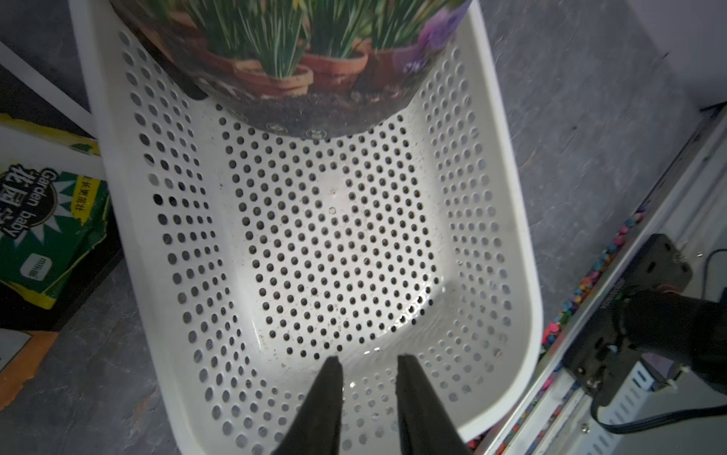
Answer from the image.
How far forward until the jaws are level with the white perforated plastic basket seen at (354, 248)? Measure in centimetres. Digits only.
14.3
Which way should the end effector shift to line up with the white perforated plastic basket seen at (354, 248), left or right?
left
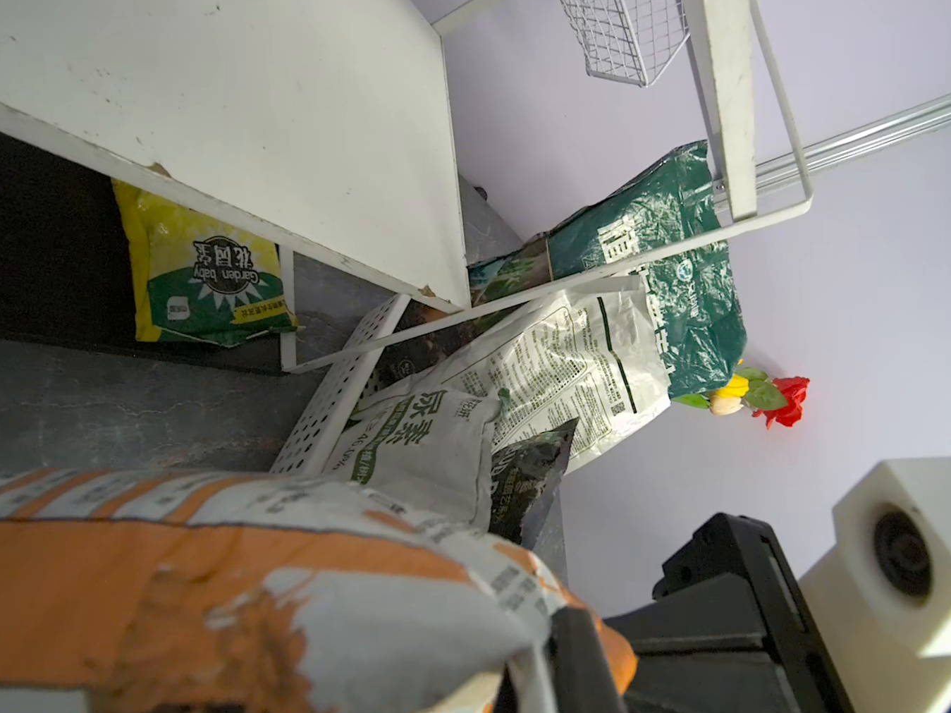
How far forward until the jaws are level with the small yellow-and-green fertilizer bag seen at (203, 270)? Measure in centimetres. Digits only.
22.7
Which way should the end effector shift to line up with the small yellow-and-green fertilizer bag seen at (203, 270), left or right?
left
